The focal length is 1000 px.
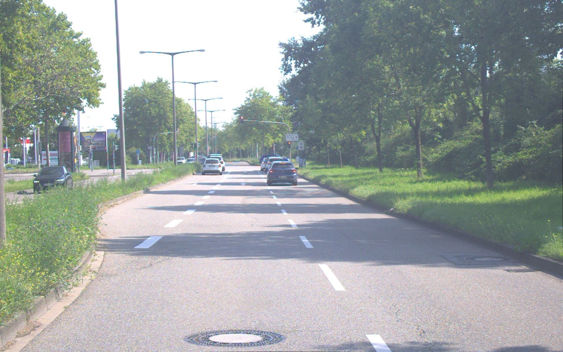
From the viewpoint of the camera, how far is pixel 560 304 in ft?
35.1

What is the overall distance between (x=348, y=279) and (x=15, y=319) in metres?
5.27

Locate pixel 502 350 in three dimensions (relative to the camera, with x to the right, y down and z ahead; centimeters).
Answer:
(178, 141, 801)

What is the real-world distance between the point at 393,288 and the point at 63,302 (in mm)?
3858

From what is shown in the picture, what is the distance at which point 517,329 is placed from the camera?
9114 mm

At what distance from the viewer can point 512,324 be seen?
368 inches

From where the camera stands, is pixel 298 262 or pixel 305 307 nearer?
pixel 305 307

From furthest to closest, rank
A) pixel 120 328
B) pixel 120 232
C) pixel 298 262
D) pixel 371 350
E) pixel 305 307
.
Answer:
pixel 120 232, pixel 298 262, pixel 305 307, pixel 120 328, pixel 371 350

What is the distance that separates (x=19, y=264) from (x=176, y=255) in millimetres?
5694

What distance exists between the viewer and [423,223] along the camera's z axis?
24.8m

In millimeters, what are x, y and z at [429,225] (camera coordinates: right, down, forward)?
(3562, 1253, 23822)

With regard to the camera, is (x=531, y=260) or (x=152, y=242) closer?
(x=531, y=260)

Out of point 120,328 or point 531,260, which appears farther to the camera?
point 531,260

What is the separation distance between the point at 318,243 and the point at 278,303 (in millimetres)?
7686

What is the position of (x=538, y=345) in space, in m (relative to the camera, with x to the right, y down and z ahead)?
(2.14, 1.42, 8.30)

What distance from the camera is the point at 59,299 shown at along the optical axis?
1054 cm

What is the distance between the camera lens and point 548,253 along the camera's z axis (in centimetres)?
1450

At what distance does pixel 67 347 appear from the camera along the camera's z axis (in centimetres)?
821

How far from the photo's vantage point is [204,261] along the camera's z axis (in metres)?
15.1

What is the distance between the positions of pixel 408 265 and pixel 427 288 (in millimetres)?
2734

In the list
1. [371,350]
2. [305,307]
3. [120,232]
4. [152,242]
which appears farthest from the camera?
[120,232]

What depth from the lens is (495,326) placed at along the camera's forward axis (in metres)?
9.31

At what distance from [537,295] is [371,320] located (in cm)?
252
